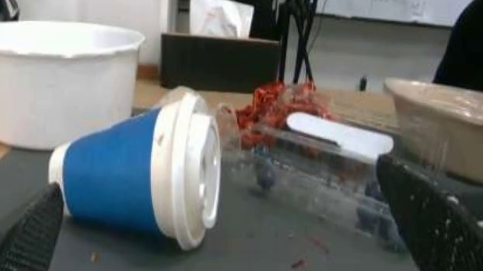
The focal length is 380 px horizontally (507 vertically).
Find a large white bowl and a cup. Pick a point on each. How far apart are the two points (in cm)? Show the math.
Large white bowl: pixel (52, 81), depth ≈ 39.8 cm
Cup: pixel (143, 175), depth ≈ 25.5 cm
Offset across the image ≈ 13.0 cm
Depth offset = 39.8 - 25.5 = 14.3 cm
Straight-line distance = √(offset across the image² + depth offset²) = √(13.0² + 14.3²) = 19.3 cm
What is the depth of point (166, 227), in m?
0.258
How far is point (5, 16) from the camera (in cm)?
64.9
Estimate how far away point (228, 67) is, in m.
0.713
